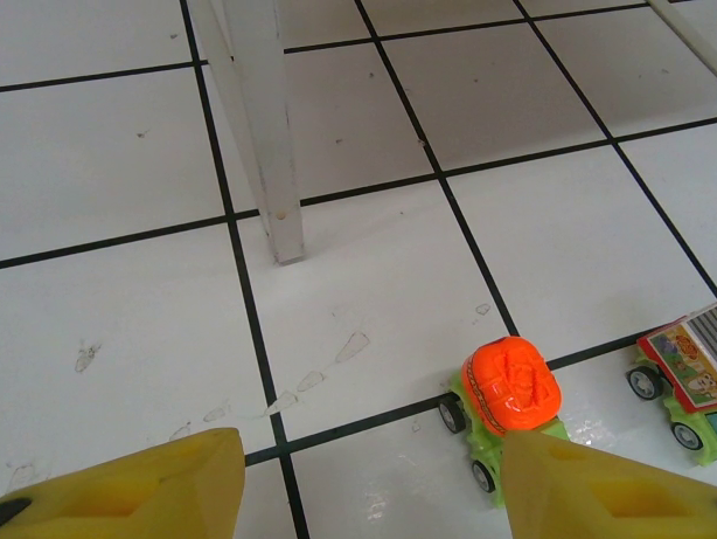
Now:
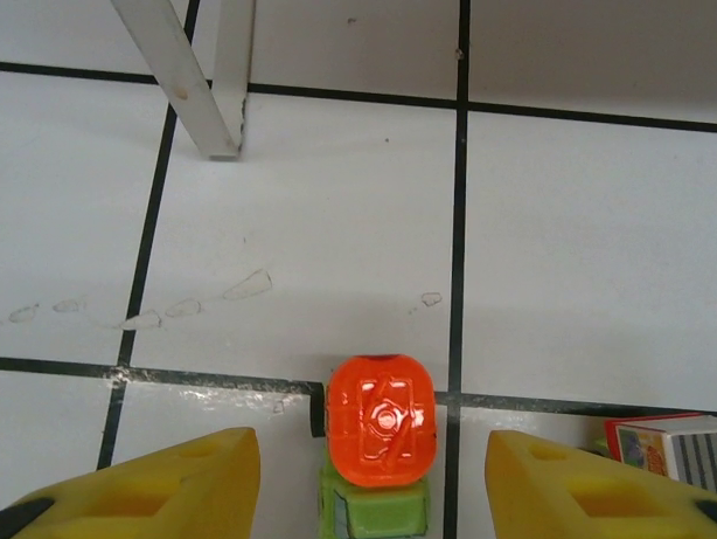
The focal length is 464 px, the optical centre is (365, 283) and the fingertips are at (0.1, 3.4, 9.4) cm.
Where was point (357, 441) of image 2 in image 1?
[512, 397]
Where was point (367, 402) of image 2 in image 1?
[506, 370]
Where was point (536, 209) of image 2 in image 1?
[521, 227]
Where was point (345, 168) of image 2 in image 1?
[382, 241]
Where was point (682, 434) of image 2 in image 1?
[691, 318]
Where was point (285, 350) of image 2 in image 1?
[400, 382]
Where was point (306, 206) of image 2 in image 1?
[367, 275]
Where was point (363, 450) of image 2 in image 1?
[519, 402]
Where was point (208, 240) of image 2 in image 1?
[306, 324]
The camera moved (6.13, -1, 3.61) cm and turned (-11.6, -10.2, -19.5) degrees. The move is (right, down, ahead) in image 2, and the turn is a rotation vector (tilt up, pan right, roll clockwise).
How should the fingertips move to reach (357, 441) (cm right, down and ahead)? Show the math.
In image 1: (512, 397)
Lens distortion: small
With the camera's turn undone = (512, 397) rotated by (11.6, 10.2, 19.5) degrees = (566, 364)
Parallax in x = 566 - 357 = 209 px
Pixels from centre = 566 - 365 = 201 px
Depth = (focal length * move right - pixels from centre * move ahead) / parallax = (464 * 6.13 - 201 * 3.61) / 209 = (2844.32 - 725.61) / 209 = 2118.71 / 209 = 10.1 cm
Right of the camera = (x - centre x) * depth / focal length = (357 - 365) * 10.1 / 464 = -0.2 cm
Down from the camera = (y - centre y) * depth / focal length = (441 - 283) * 10.1 / 464 = 3.4 cm
Offset = (right, down, depth) - fingertips = (-0.2, 3.4, 10.1) - (0.1, 3.4, 9.4) = (-0.3, 0.0, 0.7) cm
Would the fingertips close on that exact spot? maybe
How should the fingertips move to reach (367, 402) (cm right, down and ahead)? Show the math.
In image 1: (506, 370)
Lens distortion: small
With the camera's turn undone = (506, 370) rotated by (11.6, 10.2, 19.5) degrees = (572, 337)
Parallax in x = 572 - 367 = 205 px
Pixels from centre = 572 - 365 = 207 px
Depth = (focal length * move right - pixels from centre * move ahead) / parallax = (464 * 6.13 - 207 * 3.61) / 205 = (2844.32 - 747.27) / 205 = 2097.05 / 205 = 10.2 cm
Right of the camera = (x - centre x) * depth / focal length = (367 - 365) * 10.2 / 464 = 0.0 cm
Down from the camera = (y - centre y) * depth / focal length = (402 - 283) * 10.2 / 464 = 2.6 cm
Offset = (right, down, depth) - fingertips = (0.0, 2.6, 10.2) - (0.1, 3.4, 9.4) = (-0.1, -0.8, 0.8) cm
Would the fingertips close on that exact spot? maybe
